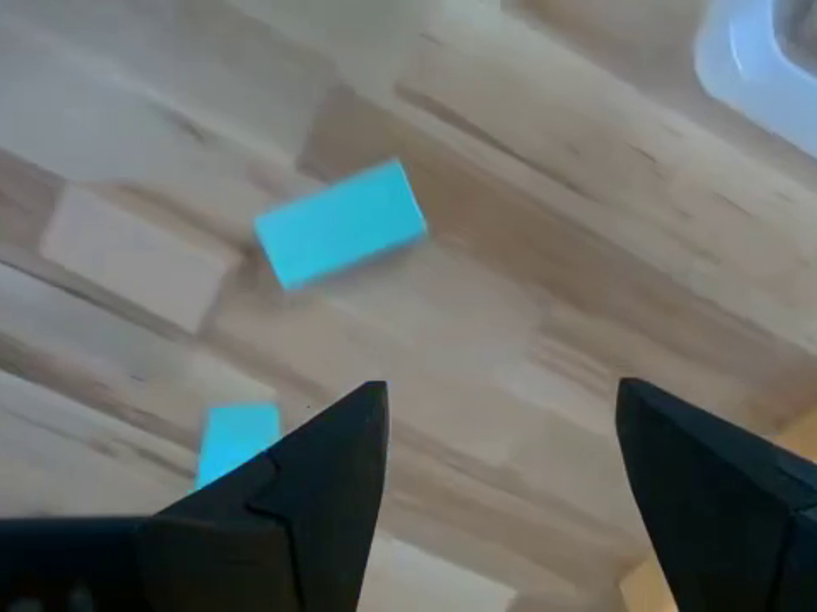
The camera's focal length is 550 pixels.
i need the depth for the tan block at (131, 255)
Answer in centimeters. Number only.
22.8

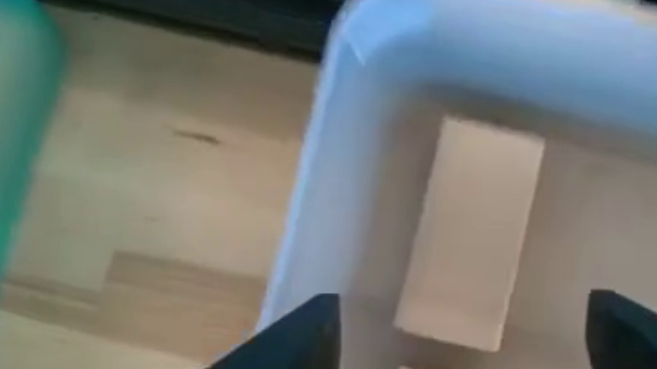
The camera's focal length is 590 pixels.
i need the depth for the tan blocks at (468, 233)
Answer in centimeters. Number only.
16.4

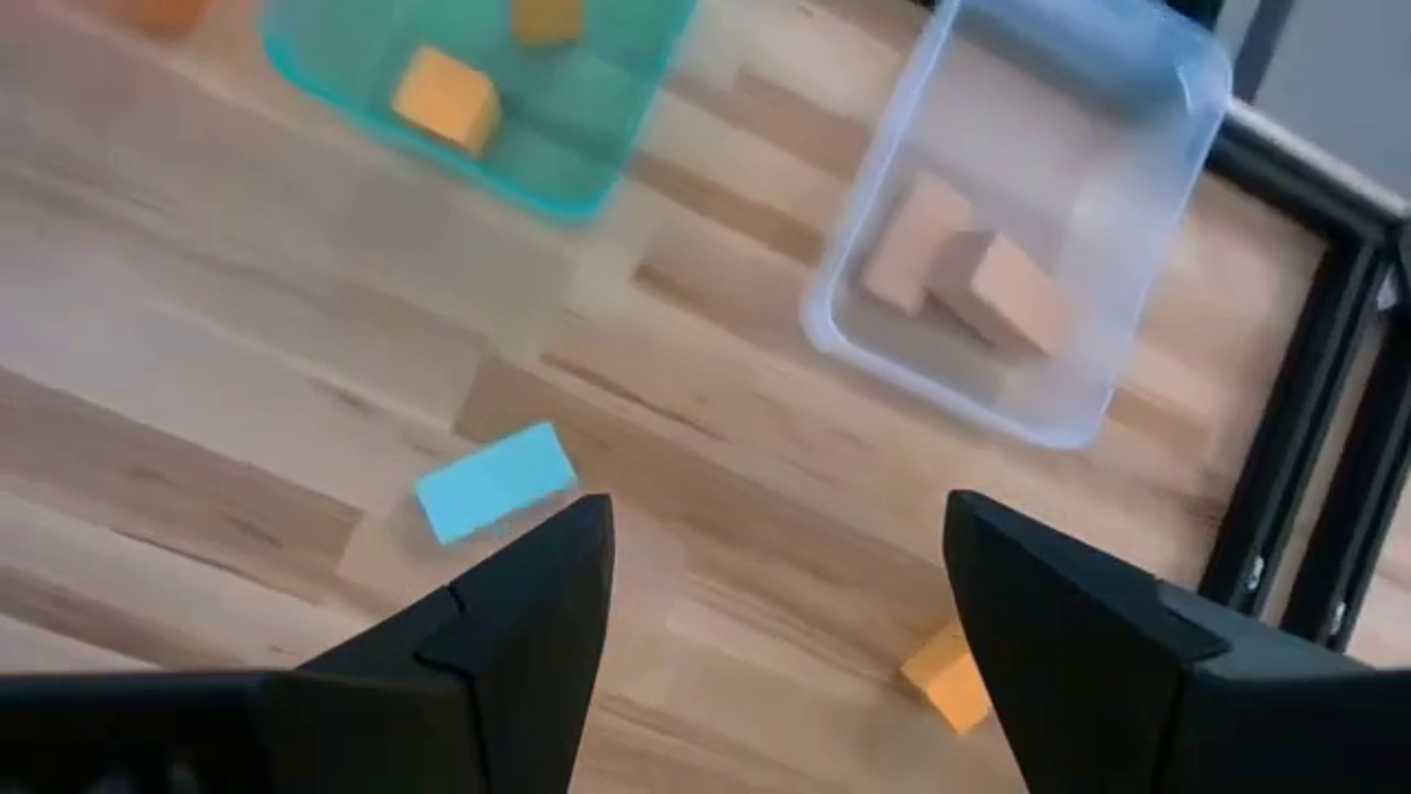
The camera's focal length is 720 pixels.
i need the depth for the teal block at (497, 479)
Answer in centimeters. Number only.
30.1

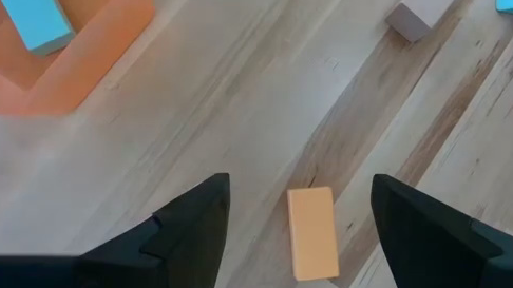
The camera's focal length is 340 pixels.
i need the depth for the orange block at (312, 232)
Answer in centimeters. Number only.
23.2

